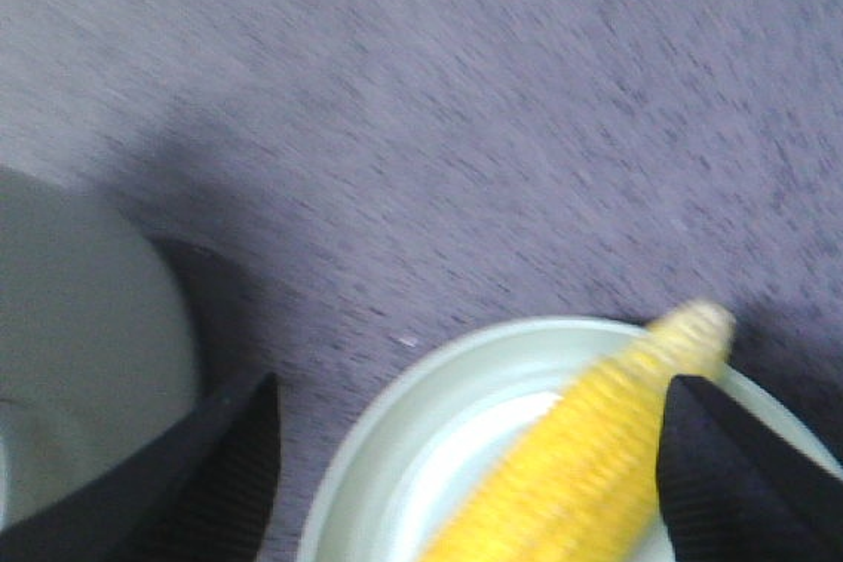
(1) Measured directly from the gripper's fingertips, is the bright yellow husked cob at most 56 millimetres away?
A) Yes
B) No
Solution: B) No
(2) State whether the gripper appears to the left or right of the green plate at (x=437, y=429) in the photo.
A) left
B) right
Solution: B) right
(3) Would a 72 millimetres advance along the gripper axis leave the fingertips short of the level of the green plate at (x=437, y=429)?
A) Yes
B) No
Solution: A) Yes
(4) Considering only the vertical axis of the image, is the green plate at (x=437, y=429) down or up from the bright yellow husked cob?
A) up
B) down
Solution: A) up
